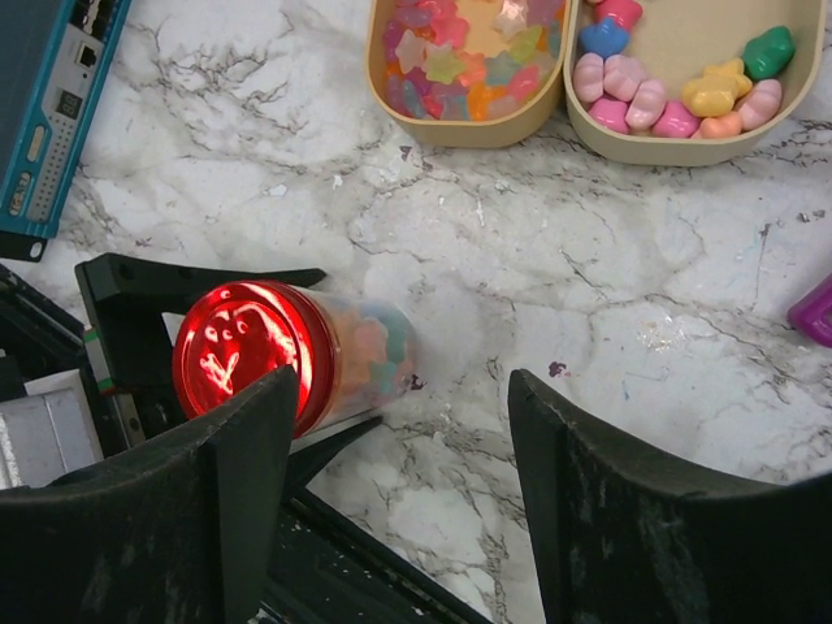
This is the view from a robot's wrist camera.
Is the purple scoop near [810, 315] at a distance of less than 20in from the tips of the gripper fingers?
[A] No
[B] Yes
B

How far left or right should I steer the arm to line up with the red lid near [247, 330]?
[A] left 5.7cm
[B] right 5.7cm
A

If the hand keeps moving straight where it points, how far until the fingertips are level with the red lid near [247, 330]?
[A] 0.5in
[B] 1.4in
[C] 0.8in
B

